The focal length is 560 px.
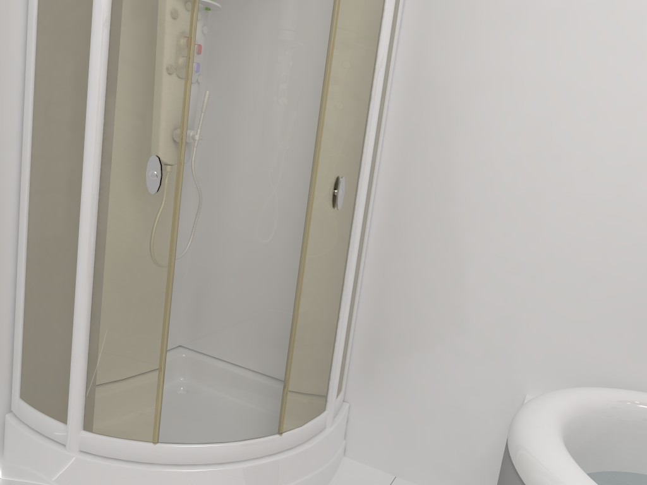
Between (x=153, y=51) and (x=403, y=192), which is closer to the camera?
(x=153, y=51)

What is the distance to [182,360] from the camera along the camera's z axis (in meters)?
2.59

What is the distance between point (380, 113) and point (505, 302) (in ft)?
2.67

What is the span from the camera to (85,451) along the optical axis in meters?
1.72

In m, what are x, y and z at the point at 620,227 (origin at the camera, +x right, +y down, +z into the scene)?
(0.97, -0.05, 1.82)

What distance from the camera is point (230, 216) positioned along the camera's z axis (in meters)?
2.47

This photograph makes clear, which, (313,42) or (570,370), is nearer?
(570,370)

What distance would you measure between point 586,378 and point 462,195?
0.76m

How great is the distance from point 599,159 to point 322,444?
1363 millimetres

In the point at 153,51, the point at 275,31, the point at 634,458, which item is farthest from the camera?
the point at 275,31

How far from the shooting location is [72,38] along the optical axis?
1572 mm

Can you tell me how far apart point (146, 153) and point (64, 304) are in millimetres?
539

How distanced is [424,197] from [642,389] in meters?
0.97

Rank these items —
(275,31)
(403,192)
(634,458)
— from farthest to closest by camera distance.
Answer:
(275,31) → (403,192) → (634,458)

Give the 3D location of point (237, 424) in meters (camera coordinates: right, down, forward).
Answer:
(-0.35, 0.74, 2.27)

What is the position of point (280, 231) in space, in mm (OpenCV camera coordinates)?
(-180, -47, 2362)

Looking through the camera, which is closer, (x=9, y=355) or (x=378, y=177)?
(x=9, y=355)

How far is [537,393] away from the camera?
1985 mm

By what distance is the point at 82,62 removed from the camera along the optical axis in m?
1.57

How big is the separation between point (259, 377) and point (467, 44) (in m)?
1.58

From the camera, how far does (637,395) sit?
1.70 metres

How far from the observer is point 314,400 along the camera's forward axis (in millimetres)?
1972

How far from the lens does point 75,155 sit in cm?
161
